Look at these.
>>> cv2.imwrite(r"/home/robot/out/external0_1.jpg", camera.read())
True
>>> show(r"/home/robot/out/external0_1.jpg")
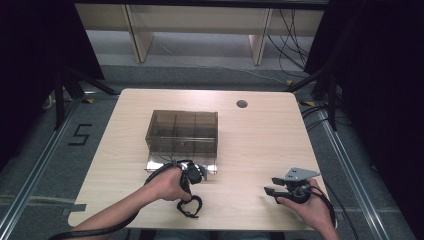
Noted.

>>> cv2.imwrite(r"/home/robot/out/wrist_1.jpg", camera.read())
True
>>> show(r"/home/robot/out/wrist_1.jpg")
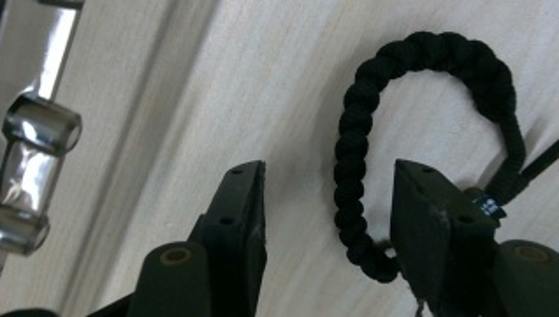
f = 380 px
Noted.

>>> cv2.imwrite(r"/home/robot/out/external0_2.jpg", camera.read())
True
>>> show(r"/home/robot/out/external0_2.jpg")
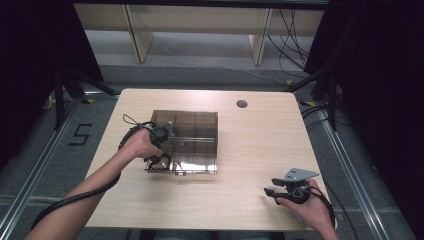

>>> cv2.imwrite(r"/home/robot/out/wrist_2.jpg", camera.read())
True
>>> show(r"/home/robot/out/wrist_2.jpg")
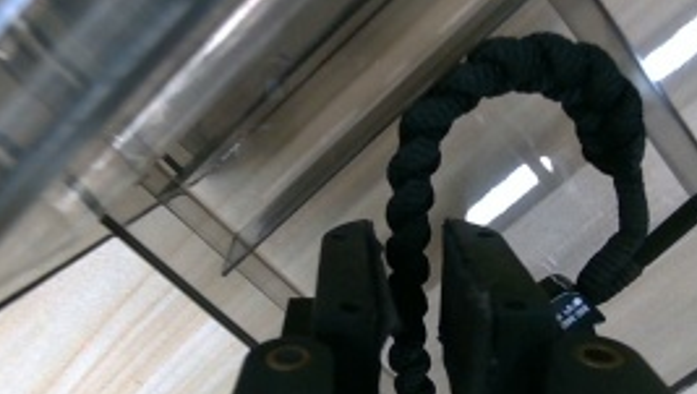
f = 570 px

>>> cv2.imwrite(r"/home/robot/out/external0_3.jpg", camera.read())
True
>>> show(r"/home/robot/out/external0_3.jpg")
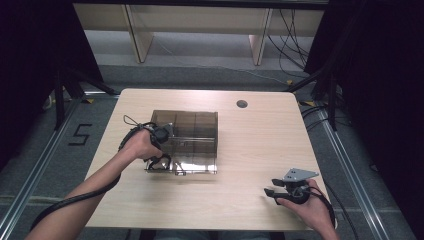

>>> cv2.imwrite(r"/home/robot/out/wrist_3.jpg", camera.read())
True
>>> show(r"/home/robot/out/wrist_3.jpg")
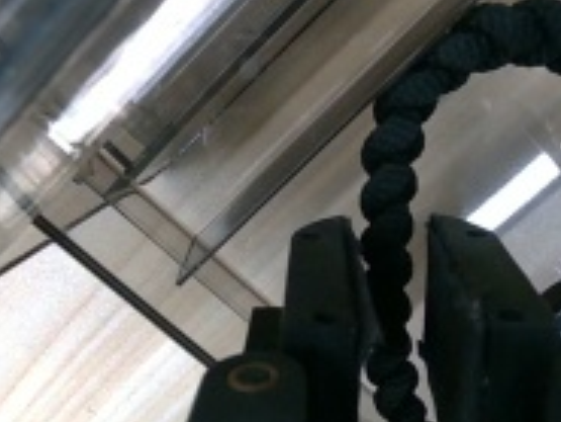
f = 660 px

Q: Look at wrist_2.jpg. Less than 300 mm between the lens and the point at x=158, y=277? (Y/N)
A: Y
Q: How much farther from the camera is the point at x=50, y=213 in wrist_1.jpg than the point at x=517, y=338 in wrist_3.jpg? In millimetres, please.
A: 64
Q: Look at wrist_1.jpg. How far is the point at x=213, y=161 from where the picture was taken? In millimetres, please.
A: 127
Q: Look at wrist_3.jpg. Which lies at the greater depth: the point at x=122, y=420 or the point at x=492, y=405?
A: point at x=122, y=420
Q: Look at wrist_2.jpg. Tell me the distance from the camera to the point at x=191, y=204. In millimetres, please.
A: 148
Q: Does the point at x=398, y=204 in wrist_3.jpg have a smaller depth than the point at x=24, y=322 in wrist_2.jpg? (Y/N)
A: Y
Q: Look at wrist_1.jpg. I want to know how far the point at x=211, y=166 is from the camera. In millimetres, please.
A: 128
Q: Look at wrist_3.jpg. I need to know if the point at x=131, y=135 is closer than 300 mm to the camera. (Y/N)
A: Y
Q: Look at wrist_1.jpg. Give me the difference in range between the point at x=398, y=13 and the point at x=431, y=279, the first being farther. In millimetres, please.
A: 36
